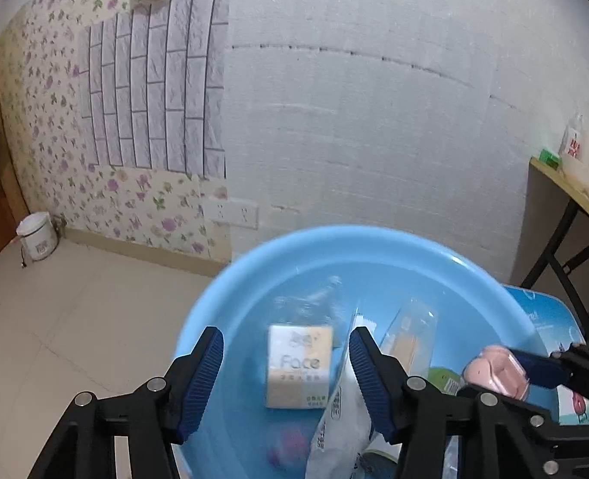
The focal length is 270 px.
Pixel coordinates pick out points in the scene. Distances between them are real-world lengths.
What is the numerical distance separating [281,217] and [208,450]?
0.77m

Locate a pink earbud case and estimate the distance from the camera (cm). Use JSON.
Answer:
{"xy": [493, 370], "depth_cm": 9.5}

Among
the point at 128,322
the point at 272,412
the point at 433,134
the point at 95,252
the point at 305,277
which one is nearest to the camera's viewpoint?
the point at 272,412

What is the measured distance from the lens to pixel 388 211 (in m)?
0.74

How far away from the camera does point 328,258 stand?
21.7 cm

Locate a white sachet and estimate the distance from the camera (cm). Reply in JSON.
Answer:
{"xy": [334, 458], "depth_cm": 12.8}

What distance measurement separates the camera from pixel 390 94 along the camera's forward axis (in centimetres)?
55.6

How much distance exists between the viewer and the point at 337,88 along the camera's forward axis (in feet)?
1.90

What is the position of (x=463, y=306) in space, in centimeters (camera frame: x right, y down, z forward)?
(15.2, 5.6, 19.7)

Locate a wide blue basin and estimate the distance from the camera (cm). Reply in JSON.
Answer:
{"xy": [373, 240], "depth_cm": 22.3}

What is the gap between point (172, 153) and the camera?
765 millimetres

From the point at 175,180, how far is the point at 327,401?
851 millimetres

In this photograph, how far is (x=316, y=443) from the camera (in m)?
0.14

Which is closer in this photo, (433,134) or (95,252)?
(433,134)

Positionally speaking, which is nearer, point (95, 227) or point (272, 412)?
point (272, 412)

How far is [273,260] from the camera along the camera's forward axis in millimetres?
190

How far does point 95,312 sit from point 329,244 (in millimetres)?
1102

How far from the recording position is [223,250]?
3.163 ft

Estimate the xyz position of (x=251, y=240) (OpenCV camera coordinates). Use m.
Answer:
(-0.148, 0.002, 0.905)

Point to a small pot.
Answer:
(37, 234)

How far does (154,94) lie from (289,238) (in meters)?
0.77
